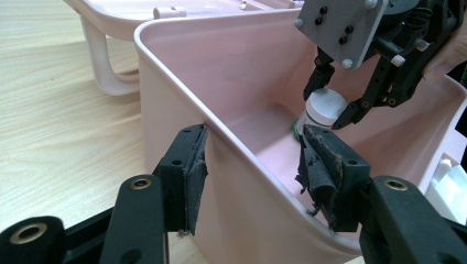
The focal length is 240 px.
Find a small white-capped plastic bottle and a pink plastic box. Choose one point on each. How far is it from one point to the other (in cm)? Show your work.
Small white-capped plastic bottle: at (326, 105), depth ≈ 24.0 cm
Pink plastic box: at (226, 68), depth ≈ 21.9 cm
Offset across the image ≈ 10.5 cm
Depth offset = 24.0 - 21.9 = 2.1 cm
Total distance = √(offset across the image² + depth offset²) = √(10.5² + 2.1²) = 10.7 cm
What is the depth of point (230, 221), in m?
0.112
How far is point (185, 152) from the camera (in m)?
0.076
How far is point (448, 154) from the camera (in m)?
0.124
